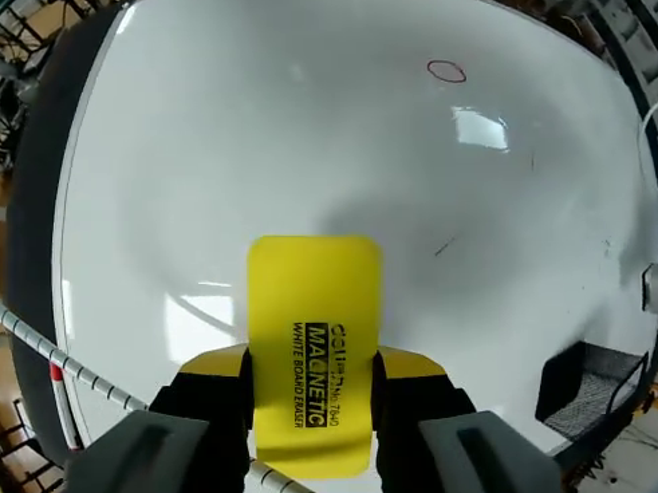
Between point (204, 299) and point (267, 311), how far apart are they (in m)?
0.112

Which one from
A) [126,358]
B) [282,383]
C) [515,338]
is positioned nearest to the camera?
[282,383]

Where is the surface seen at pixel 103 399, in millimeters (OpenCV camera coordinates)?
(-203, 148, 169)

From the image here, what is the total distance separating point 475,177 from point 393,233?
0.085 m

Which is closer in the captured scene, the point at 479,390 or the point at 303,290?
the point at 303,290

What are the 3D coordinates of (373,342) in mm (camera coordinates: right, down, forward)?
(16, 34, 95)

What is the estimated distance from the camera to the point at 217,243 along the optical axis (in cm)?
18.4

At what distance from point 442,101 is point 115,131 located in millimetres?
286

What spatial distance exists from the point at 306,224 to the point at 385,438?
0.145 m

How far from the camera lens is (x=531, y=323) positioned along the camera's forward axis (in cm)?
19.7

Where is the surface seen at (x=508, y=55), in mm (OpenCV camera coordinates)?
(203, -203, 210)

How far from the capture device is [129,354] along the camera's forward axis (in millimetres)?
175

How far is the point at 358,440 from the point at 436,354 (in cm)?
12.2

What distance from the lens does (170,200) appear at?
18.3 centimetres

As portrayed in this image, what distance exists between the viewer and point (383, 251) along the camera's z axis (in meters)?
0.192

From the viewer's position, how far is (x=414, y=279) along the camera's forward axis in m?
0.192

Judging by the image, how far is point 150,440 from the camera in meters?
0.040

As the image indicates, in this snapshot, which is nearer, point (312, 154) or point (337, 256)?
point (337, 256)

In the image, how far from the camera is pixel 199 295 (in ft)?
0.597

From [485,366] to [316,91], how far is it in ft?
0.849

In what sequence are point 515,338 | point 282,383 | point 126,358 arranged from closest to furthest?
1. point 282,383
2. point 126,358
3. point 515,338

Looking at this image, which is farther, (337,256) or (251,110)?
(251,110)

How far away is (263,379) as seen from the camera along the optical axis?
89mm
